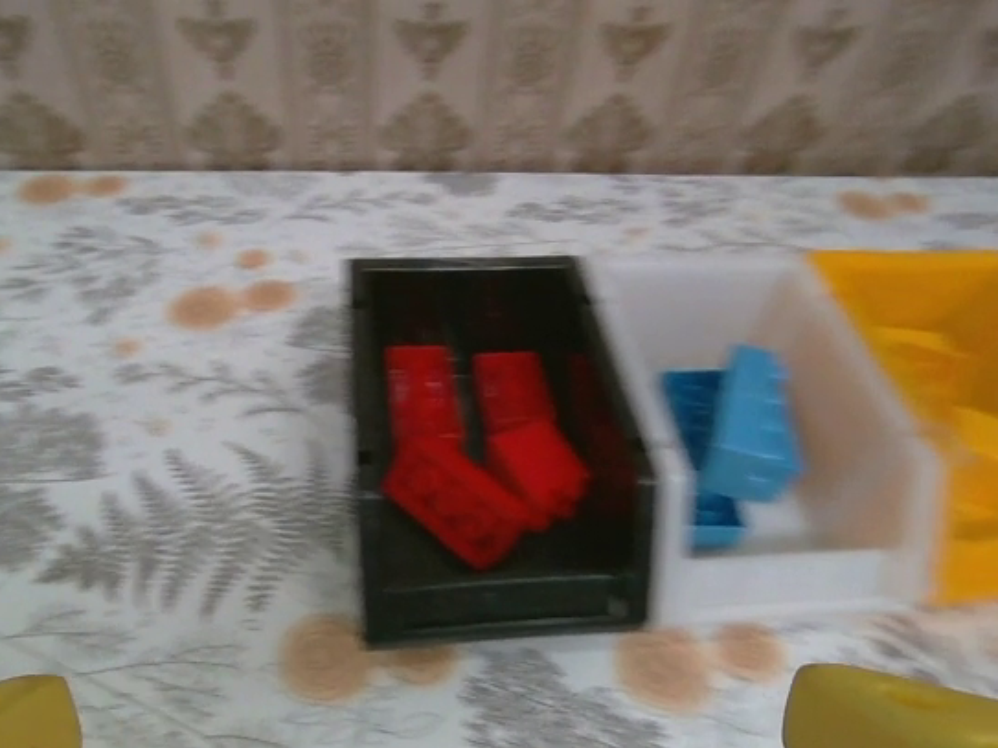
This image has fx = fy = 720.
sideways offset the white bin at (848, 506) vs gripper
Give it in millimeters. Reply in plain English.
203 mm to the right, roughly.
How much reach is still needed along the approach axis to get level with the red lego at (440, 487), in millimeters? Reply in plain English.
Something like 221 mm.
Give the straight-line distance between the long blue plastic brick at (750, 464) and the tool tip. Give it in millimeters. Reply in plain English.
It measures 244 mm.
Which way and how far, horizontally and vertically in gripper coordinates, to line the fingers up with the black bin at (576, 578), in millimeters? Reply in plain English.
To center the black bin at (576, 578) on the tool axis, the gripper moves 62 mm to the right and 103 mm down.
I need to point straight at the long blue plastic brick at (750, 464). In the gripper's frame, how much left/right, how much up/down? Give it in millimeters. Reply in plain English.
Go 136 mm to the right and 65 mm down.
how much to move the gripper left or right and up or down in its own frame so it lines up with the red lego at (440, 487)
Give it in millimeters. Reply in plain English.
To center the red lego at (440, 487) on the tool axis, the gripper moves 8 mm to the right and 93 mm down.
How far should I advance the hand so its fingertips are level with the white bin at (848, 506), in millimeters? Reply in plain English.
Close to 222 mm.
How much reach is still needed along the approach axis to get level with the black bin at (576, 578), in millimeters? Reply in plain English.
167 mm along the approach axis.
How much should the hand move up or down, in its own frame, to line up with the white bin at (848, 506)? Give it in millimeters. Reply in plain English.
The up/down offset of the white bin at (848, 506) from the tool axis, in the end effector's frame, is 103 mm down.
